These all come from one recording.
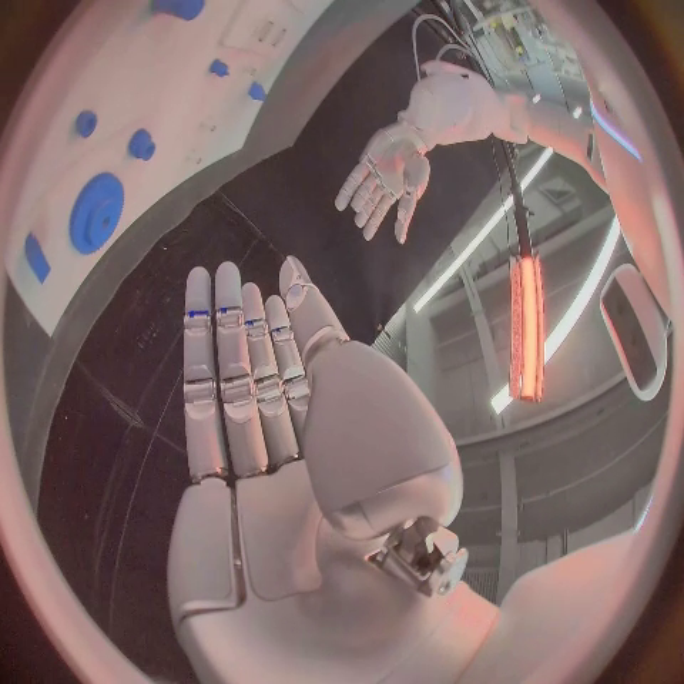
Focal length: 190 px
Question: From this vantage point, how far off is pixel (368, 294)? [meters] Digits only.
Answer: 1.26

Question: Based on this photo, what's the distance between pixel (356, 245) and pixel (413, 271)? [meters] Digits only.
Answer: 0.46

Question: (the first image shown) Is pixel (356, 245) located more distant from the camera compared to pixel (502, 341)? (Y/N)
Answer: N

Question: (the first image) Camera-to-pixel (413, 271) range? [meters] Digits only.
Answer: 1.25

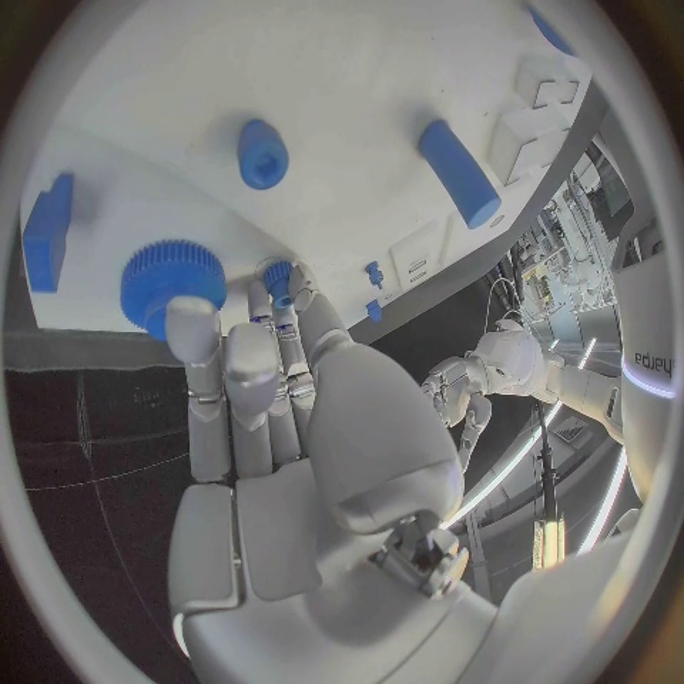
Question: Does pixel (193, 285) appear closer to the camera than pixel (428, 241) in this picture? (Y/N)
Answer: Y

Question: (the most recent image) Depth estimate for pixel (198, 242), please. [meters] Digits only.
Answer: 0.07

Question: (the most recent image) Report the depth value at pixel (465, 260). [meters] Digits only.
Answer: 0.29

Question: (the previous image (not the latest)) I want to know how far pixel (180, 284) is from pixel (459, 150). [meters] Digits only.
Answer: 1.59

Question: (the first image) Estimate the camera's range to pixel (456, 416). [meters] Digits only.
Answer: 2.07

